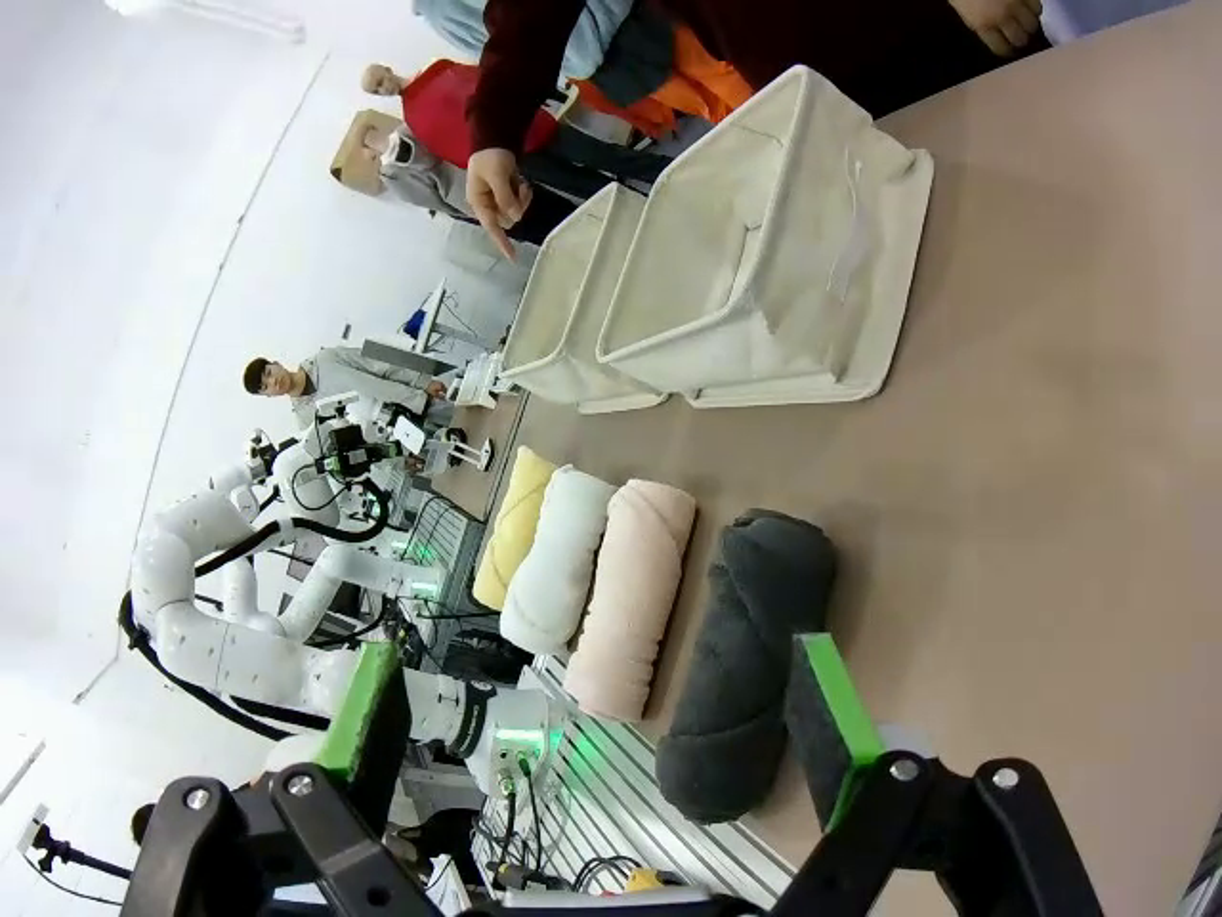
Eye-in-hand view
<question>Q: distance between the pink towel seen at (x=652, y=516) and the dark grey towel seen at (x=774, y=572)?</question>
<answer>~198 millimetres</answer>
